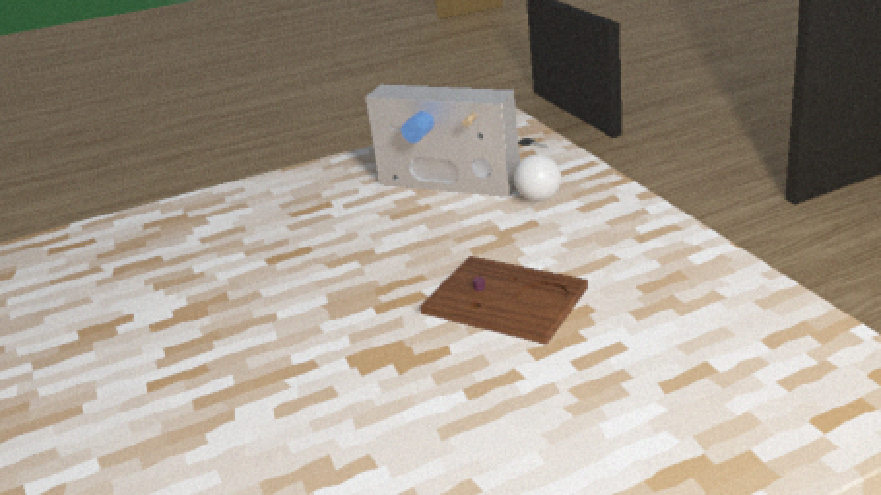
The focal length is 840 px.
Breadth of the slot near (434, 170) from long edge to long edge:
33 mm
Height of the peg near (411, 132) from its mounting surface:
34 mm
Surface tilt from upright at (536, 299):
87°
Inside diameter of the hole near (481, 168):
26 mm
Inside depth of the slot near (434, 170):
6 mm
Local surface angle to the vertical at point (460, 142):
0°
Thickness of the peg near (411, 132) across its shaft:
28 mm
